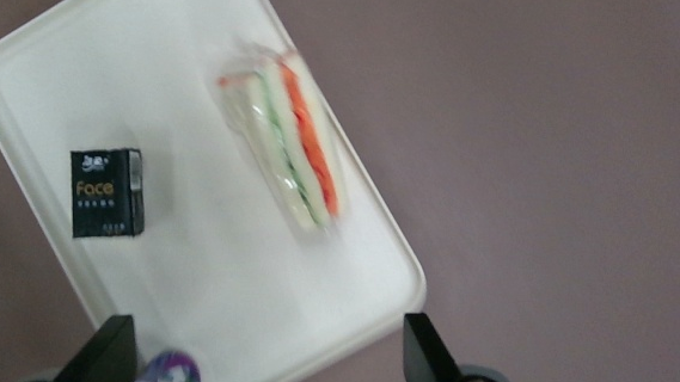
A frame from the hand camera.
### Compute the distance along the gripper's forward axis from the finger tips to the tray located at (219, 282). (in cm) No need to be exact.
23 cm

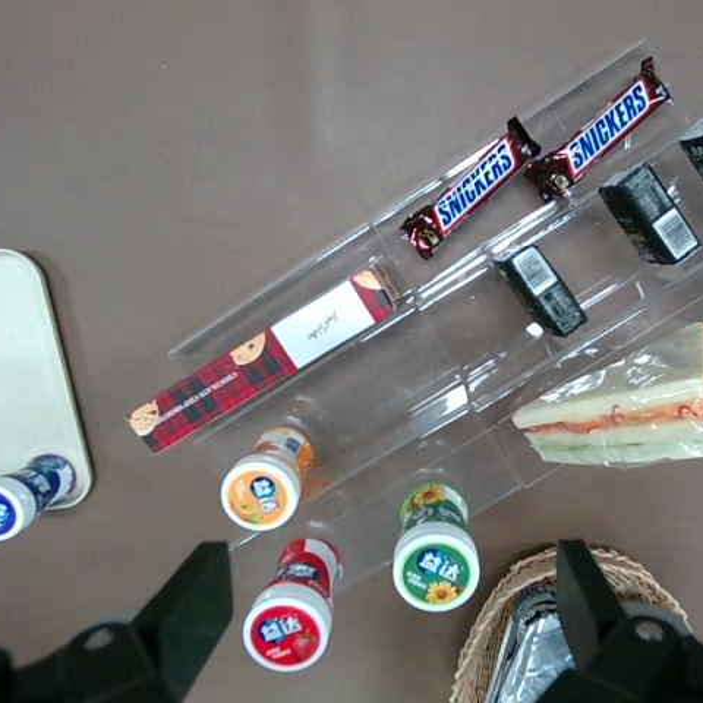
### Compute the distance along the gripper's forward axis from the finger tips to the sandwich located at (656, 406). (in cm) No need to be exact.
18 cm

